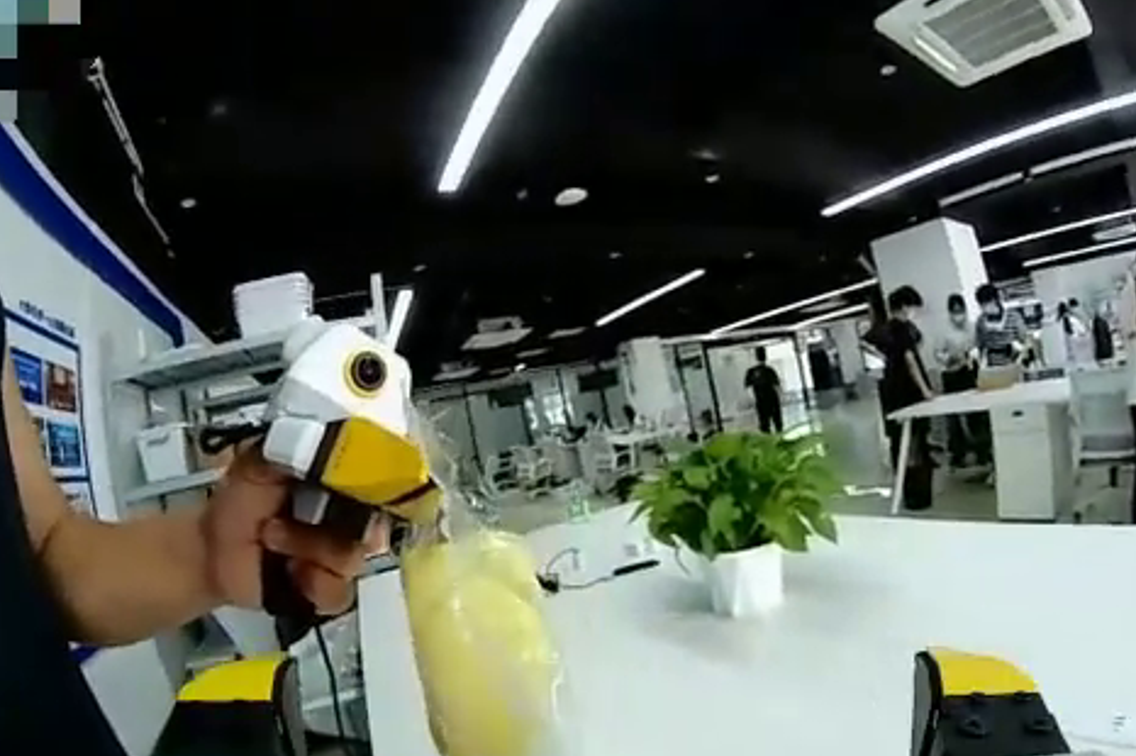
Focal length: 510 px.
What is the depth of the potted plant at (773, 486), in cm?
85.6
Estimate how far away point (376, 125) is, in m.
2.175
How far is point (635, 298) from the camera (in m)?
5.427
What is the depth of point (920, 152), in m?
3.023
